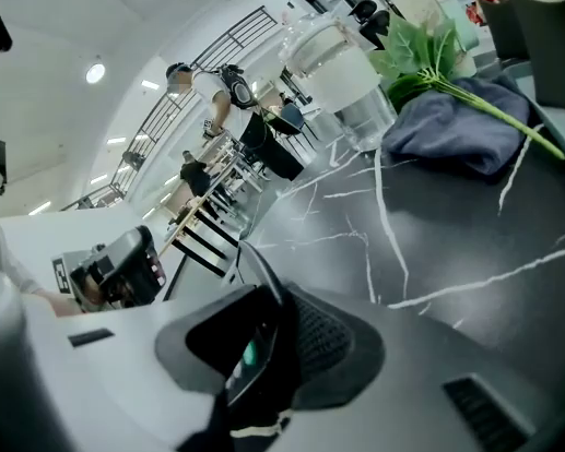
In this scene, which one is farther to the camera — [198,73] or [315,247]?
[198,73]

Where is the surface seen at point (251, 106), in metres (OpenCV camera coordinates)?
(-0.209, -0.843, 0.969)

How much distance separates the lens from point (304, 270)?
20.4 centimetres

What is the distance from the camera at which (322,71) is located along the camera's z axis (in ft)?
0.493

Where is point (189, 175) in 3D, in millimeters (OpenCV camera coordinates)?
(-1081, -574, 1681)

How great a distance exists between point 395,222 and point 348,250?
5.4 centimetres

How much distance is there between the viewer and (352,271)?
14.9 centimetres

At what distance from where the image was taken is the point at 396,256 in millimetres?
123

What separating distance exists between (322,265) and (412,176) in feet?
0.451

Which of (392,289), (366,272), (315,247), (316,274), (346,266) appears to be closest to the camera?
(392,289)

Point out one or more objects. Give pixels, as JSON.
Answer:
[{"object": "calculator", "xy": [248, 351]}]

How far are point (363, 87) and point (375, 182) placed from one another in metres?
0.121

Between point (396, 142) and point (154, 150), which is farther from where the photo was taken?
point (154, 150)

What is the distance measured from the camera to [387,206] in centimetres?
15.6

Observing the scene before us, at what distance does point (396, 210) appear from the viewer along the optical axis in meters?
0.146

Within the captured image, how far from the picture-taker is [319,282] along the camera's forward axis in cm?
17.3

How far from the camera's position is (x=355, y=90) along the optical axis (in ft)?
0.506

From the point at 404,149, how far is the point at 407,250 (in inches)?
4.57
